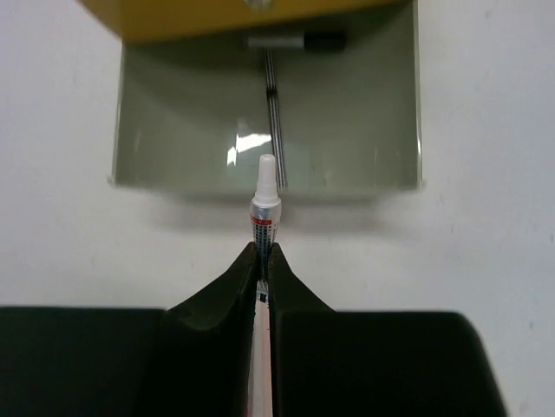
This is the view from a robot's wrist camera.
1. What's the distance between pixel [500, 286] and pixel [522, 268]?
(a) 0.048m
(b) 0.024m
b
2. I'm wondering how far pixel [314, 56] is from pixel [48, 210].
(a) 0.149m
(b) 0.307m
b
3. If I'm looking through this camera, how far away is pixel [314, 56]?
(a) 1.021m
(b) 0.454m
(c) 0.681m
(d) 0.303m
d
